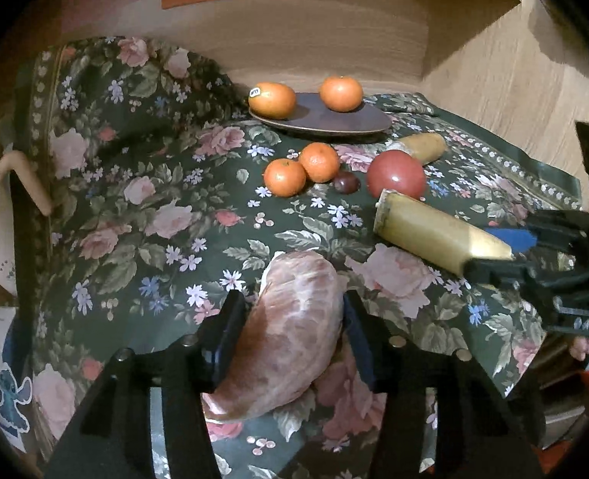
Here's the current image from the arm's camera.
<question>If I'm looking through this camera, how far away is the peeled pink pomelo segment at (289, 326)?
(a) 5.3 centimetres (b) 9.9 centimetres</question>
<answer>(b)</answer>
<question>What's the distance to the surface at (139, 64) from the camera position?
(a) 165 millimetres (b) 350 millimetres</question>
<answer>(a)</answer>
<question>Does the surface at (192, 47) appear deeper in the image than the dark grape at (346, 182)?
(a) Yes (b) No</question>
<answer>(a)</answer>
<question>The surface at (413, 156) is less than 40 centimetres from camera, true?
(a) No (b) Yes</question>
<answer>(b)</answer>
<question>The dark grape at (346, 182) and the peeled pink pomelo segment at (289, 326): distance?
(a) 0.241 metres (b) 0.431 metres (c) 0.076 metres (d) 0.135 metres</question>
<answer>(d)</answer>
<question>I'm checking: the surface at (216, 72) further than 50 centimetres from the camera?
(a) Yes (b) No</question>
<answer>(b)</answer>
